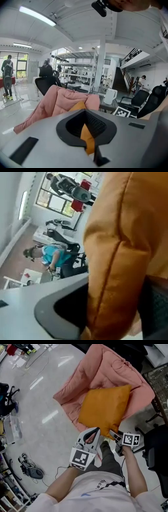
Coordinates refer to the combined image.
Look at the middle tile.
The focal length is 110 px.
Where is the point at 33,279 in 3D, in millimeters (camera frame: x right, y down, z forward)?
(-1572, 776, 3602)

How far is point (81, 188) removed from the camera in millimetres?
2277

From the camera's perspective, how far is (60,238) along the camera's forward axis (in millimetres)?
2528

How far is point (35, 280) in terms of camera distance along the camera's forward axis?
3607 millimetres

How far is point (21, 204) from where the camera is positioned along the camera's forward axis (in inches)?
153.90

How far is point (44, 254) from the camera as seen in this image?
2.280 metres

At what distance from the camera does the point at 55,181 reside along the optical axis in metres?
2.311

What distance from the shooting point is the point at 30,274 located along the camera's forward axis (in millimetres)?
3699

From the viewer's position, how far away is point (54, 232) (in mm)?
2491

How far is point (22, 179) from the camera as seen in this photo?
3153 mm
